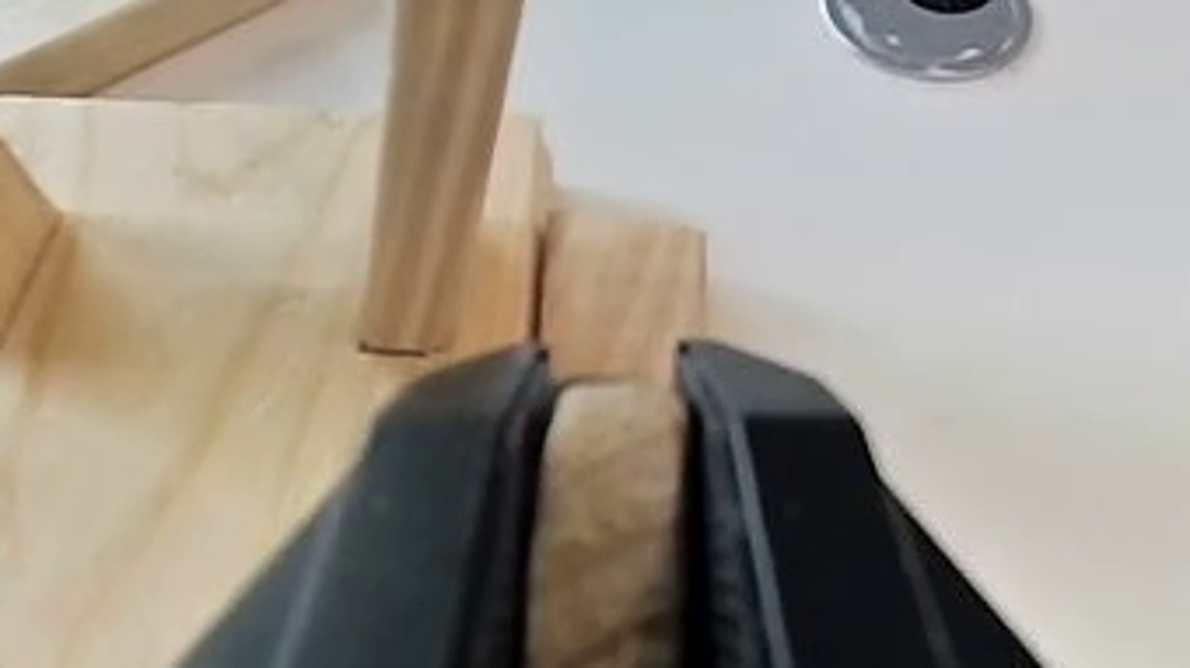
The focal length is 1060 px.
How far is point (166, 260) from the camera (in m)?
0.208
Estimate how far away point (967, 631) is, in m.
0.063
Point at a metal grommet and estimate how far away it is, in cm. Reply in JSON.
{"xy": [925, 12], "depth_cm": 29.7}
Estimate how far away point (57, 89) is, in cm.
27.2
